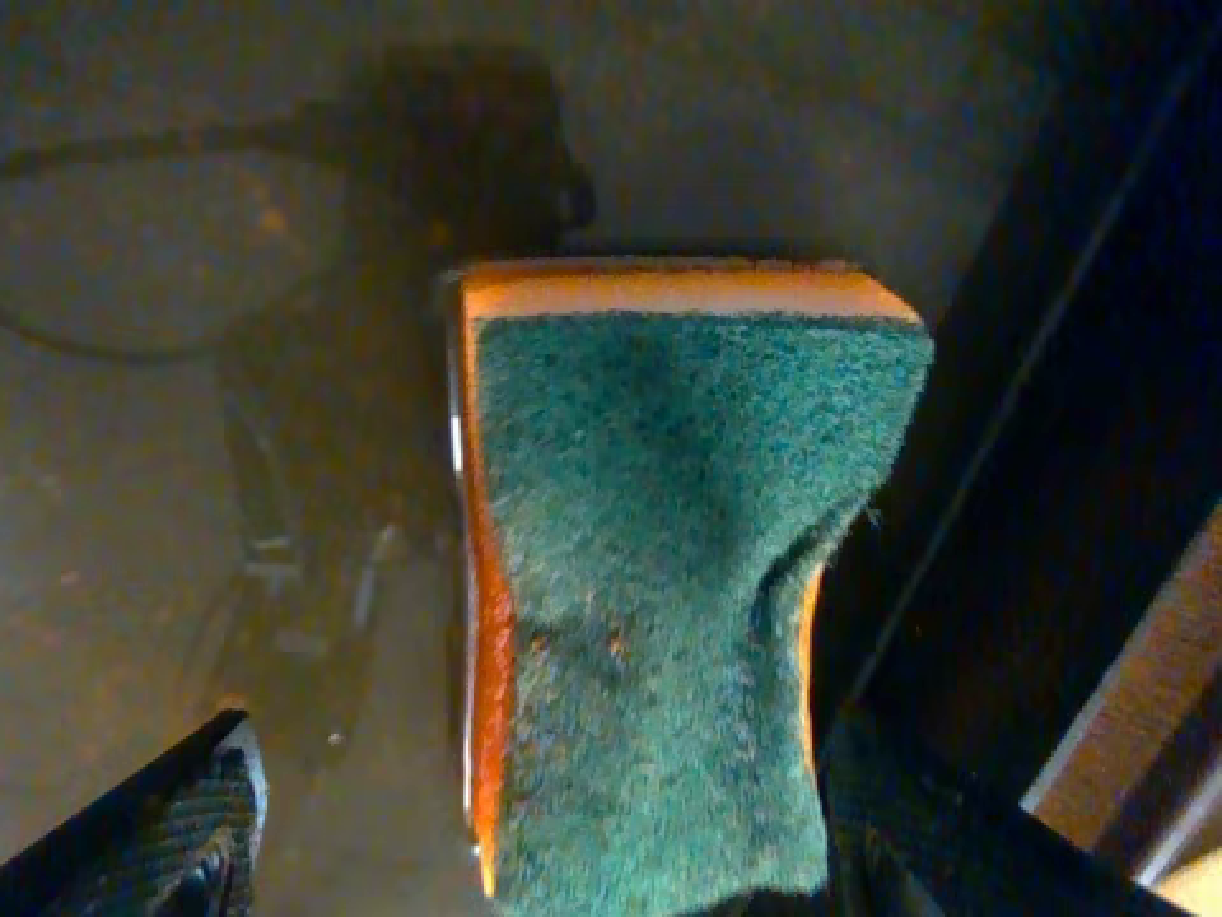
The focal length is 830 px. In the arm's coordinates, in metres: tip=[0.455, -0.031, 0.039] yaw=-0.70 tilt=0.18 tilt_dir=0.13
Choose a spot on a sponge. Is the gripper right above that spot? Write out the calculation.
Sponge: at (665, 561)
Going straight down, the gripper lands at: (532, 679)
Offset right in the picture ≈ 0.017 m
Offset up in the picture ≈ 0.017 m
Picture right, in the arm's axes = (cos(yaw), sin(yaw)) = (cos(-0.70), sin(-0.70)) = (0.765, -0.644)
Picture up, in the arm's axes = (-sin(yaw), cos(yaw)) = (0.644, 0.765)
Move = offset right · picture right + offset up · picture up = 0.017 · (0.765, -0.644) + 0.017 · (0.644, 0.765) = (0.024, 0.002) m
Target = tip + move = (0.455, -0.031) + (0.024, 0.002) = (0.479, -0.029) m
Length of the move = √(0.024² + 0.002²) = 0.024 m
Lined up (within 0.02 m)? 0.024 ≥ 0.02, so no
